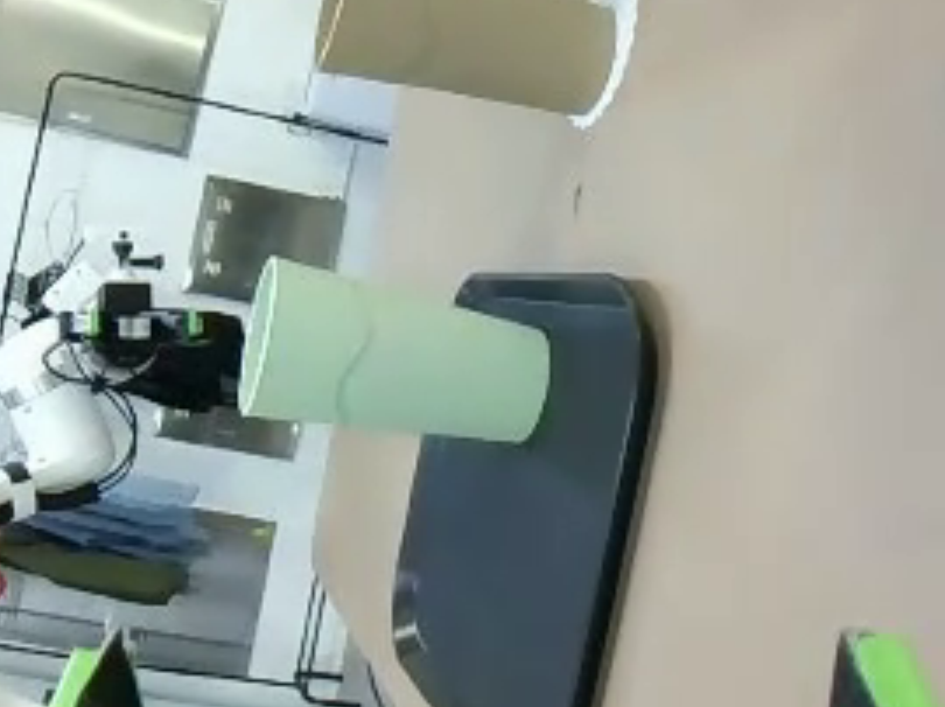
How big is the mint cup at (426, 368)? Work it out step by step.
True size ≈ 16.1 cm
Edge pixels: (250, 334), (542, 392)
Size in pixels = √((542 - 250)² + (392 - 334)²) = 298 px
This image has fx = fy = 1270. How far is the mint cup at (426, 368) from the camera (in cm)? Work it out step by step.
Distance = focal length · true size / size in pixels = 1270 · 16.1 / 298 = 68.6 cm
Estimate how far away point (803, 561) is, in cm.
42.1
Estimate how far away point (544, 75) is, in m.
0.686
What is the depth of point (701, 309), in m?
0.531
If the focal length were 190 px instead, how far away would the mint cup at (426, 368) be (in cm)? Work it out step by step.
Distance = focal length · true size / size in pixels = 190 · 16.1 / 298 = 10.3 cm
